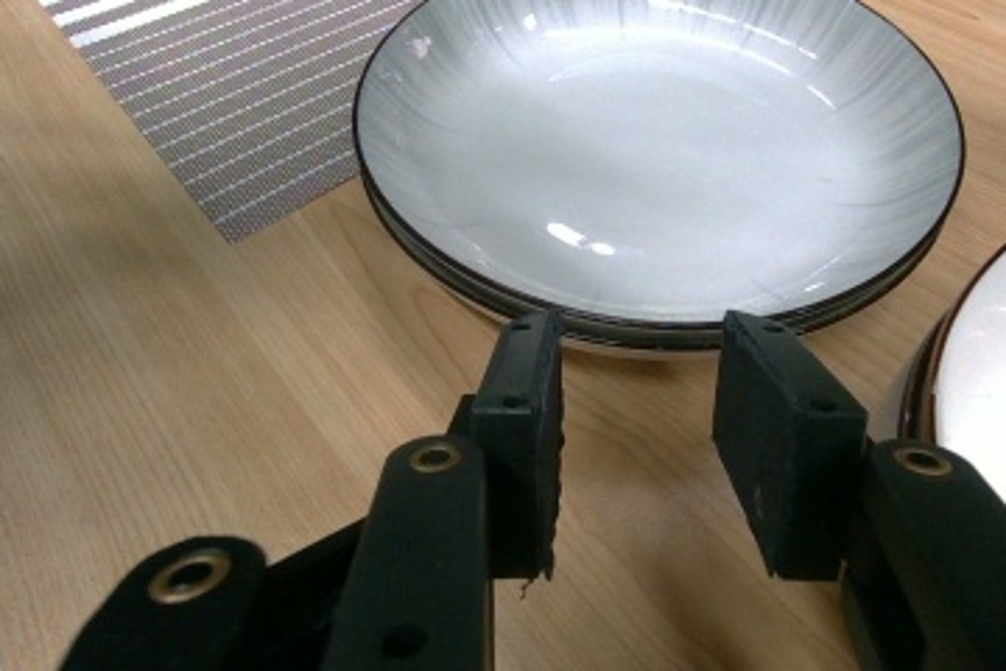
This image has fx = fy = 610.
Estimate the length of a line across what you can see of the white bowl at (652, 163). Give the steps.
Actual span ~ 15.8 cm
Edge pixels: (364, 174), (959, 174)
Apparent span = 959 - 364 = 595 px
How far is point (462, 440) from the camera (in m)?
0.07
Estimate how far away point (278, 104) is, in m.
0.24
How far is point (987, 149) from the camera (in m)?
0.23
